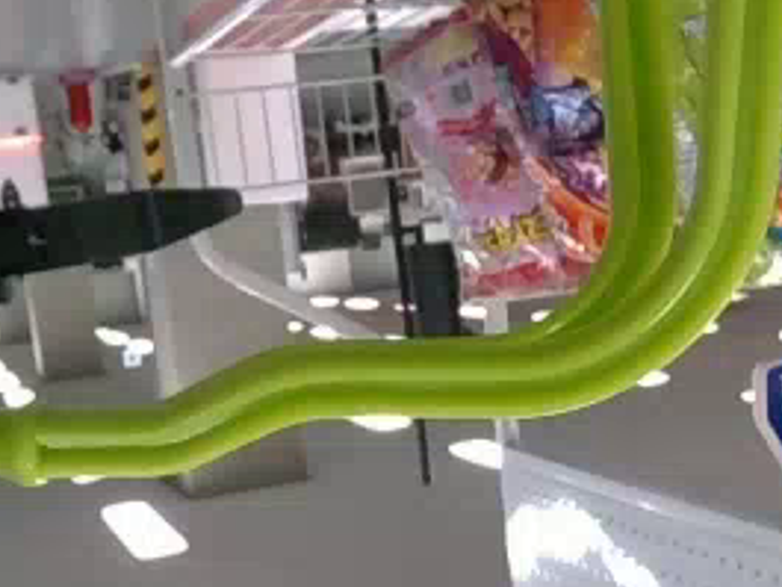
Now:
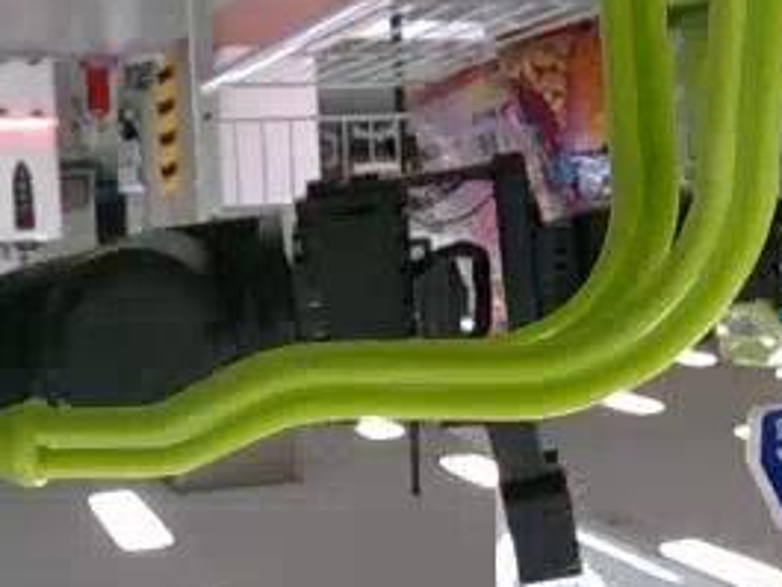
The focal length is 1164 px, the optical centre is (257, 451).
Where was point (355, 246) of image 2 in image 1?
moved
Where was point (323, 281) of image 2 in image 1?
moved
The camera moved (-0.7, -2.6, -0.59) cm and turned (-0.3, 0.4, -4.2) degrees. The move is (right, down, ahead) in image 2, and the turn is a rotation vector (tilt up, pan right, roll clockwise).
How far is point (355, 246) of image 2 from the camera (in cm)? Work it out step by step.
Same point in image 1: it moved, so can't triangulate
Estimated depth ≈ 45.8 cm
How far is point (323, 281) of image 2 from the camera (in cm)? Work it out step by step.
Same point in image 1: it moved, so can't triangulate
Estimated depth ≈ 46.0 cm
